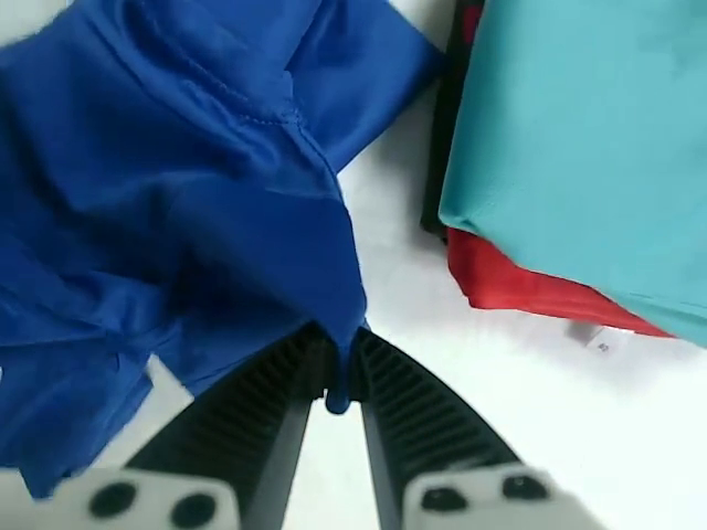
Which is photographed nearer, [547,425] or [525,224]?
[525,224]

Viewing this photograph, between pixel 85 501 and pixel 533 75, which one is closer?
pixel 85 501

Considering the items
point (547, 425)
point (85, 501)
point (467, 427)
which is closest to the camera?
point (85, 501)

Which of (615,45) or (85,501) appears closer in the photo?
(85,501)

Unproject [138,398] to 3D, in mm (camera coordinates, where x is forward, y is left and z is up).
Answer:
(214, 97, -57)

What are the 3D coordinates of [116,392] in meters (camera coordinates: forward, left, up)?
(0.206, 0.102, -0.052)

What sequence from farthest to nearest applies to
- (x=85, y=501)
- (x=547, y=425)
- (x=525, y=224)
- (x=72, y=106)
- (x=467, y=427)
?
(x=547, y=425) → (x=72, y=106) → (x=525, y=224) → (x=467, y=427) → (x=85, y=501)

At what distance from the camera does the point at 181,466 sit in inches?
3.24

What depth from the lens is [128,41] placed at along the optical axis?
195 millimetres

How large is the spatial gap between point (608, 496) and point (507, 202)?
168 millimetres

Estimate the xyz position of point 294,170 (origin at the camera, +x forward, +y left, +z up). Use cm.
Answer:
(20.4, 2.9, 3.9)

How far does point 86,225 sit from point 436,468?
0.582 feet

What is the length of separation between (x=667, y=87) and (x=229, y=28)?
0.165 m

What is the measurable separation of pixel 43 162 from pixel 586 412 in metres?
0.261

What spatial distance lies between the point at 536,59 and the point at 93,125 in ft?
0.558

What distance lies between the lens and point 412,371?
115 mm

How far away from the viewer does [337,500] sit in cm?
23.2

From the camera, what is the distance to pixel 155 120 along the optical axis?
0.647ft

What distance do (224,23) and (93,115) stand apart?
6.4 centimetres

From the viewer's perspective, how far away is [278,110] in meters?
0.201

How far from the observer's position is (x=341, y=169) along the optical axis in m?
0.223

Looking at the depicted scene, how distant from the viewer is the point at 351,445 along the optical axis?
231 mm

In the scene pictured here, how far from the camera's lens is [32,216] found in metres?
0.202
